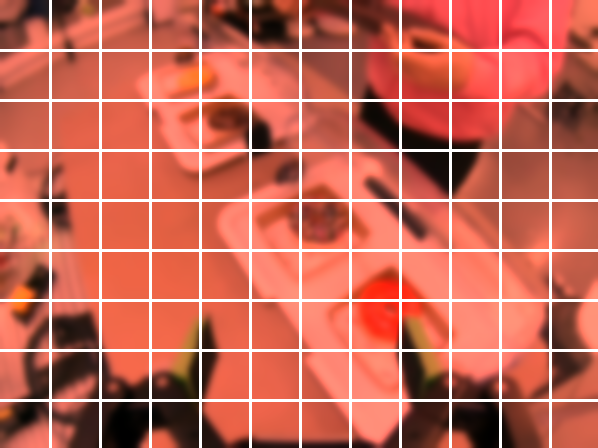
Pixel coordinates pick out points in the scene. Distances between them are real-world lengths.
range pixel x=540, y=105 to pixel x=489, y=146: 1.3 m
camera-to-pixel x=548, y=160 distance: 2.1 m
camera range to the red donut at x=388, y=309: 0.5 m
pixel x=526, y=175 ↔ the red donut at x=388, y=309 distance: 2.2 m
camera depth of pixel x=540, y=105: 2.6 m
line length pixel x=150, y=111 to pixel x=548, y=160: 2.7 m
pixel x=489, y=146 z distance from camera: 2.2 m
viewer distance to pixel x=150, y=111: 0.8 m
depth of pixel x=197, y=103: 0.8 m
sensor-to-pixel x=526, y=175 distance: 2.0 m
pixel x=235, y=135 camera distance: 0.7 m
